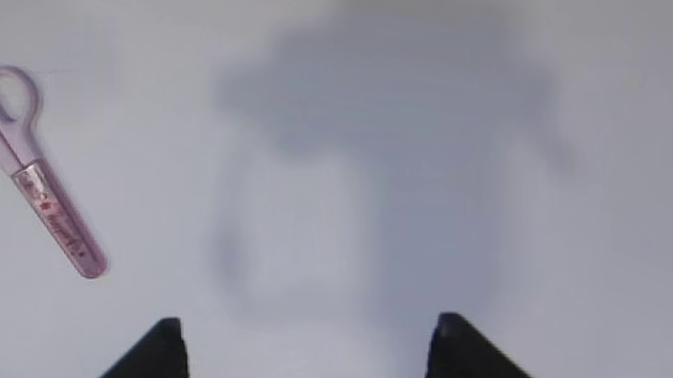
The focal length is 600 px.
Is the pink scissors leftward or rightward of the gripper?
left
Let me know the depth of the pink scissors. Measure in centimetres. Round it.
32
